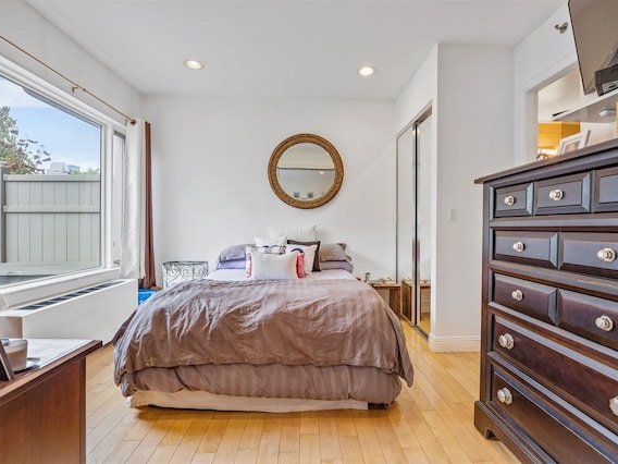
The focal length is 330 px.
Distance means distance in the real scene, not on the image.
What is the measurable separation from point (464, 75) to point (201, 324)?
9.41 feet

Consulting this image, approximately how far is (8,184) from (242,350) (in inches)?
81.4

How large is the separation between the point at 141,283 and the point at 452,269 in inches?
129

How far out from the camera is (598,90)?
1534 millimetres

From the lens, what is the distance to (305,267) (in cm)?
334

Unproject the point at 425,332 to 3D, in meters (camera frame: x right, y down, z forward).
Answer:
(1.17, 1.00, 3.21)

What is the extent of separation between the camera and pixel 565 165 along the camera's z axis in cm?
113

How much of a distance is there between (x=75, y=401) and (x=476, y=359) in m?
2.67

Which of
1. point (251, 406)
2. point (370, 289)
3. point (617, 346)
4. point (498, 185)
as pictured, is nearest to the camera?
point (617, 346)

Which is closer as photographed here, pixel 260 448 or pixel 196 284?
pixel 260 448

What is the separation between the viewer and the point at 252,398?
6.22 ft

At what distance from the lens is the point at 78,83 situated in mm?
2919

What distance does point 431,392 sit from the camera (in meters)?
2.12

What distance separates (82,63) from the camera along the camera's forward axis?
2958 millimetres

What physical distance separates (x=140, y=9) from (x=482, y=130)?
284cm

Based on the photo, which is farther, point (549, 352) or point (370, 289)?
point (370, 289)

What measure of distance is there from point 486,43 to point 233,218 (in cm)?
314

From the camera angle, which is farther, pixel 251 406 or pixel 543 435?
pixel 251 406

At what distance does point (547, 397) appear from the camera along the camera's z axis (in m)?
1.21

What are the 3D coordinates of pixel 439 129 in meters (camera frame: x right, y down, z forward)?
(1.13, -0.89, 2.79)

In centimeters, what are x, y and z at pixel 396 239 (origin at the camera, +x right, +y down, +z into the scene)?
(111, 9, 409)

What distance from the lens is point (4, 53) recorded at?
7.19ft

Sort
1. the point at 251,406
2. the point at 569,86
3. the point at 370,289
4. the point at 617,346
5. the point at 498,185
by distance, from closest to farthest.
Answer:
the point at 617,346 < the point at 498,185 < the point at 251,406 < the point at 370,289 < the point at 569,86
